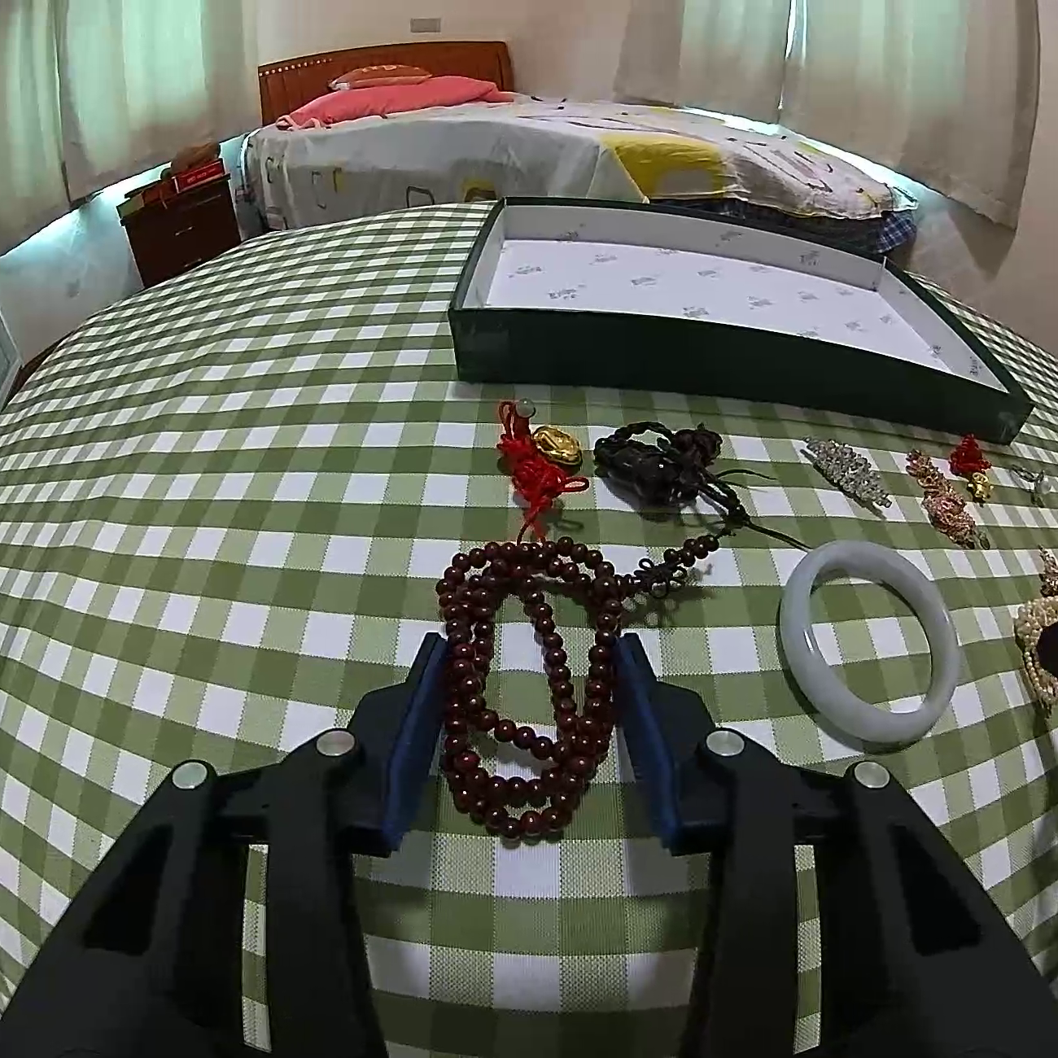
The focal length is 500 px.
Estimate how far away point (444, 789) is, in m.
0.106
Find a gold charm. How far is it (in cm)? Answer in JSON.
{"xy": [553, 442], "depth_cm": 17.5}
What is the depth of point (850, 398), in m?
0.200
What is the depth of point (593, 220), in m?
0.323
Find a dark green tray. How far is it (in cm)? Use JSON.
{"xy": [553, 347], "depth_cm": 19.1}
